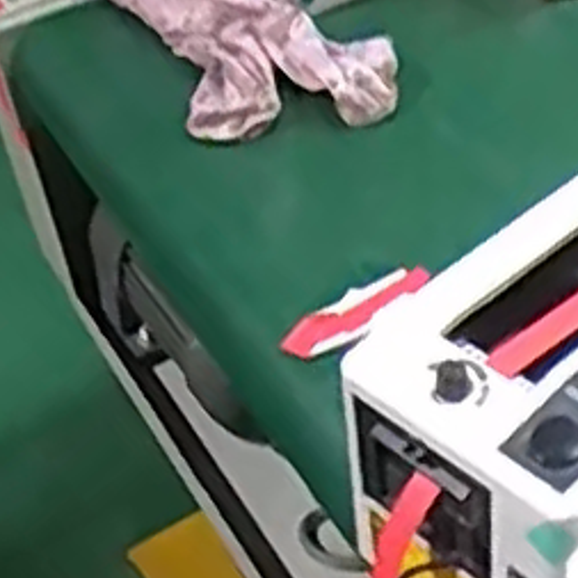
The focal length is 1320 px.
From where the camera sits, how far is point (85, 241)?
1.27 m

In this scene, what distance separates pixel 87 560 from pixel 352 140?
2.852 feet

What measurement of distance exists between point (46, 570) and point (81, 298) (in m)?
0.44

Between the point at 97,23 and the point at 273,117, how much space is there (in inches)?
8.79

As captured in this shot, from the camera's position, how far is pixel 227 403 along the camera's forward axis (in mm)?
1083

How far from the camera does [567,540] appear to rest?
0.51 m

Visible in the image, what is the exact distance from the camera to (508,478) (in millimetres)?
528

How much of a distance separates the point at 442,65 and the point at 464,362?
463 mm

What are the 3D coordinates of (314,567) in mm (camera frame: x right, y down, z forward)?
(20, 225, 1060)

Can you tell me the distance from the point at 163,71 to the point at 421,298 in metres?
0.50

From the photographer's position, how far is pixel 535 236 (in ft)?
2.02

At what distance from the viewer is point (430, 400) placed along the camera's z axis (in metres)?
0.55

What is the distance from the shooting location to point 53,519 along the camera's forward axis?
160.9cm

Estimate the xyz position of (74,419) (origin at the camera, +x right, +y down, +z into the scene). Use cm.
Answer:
(-26.0, 15.8, 160.6)

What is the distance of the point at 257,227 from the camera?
0.92 meters

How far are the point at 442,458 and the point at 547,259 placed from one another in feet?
0.39

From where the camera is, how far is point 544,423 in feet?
1.74

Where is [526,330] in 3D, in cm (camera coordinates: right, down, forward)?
(10.8, 1.9, 59.2)
